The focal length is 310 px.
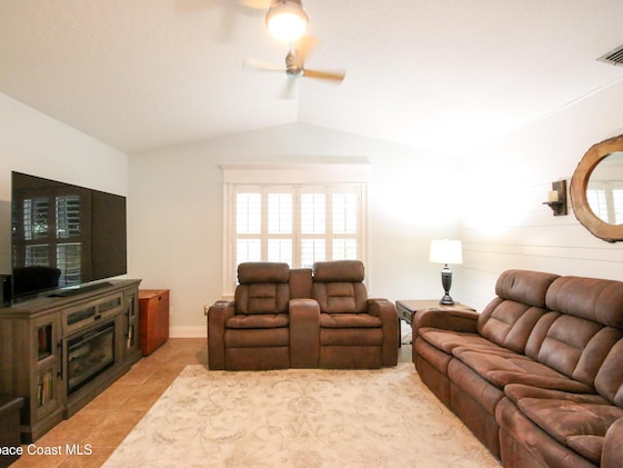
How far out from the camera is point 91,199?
291cm

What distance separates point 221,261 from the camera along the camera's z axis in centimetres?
437

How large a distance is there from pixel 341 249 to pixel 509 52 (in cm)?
286

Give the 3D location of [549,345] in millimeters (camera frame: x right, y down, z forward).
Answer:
(1708, 803, 2321)

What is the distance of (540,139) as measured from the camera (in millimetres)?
3071

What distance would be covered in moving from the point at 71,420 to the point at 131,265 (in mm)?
2371

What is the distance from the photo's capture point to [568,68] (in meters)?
2.32

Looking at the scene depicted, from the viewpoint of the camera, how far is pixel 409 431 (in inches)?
88.0

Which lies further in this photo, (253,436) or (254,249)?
(254,249)

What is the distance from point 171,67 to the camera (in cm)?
254

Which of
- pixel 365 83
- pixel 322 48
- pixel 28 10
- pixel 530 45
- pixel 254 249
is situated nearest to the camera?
pixel 28 10

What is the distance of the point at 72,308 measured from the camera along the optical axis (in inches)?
94.5

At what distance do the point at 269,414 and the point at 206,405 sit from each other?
56cm

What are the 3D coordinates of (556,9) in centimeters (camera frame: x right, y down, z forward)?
(139, -128, 183)

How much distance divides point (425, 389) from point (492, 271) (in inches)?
66.3

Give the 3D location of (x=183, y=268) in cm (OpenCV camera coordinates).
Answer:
(-184, 50, 435)

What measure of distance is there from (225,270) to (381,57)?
10.5ft

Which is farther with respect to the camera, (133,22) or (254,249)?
(254,249)

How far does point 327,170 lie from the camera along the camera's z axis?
14.6 ft

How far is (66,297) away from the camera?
93.7 inches

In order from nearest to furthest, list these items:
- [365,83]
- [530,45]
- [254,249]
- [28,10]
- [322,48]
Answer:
[28,10] < [530,45] < [322,48] < [365,83] < [254,249]

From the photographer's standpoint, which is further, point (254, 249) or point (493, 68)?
point (254, 249)

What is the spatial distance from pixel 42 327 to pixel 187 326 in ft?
7.54
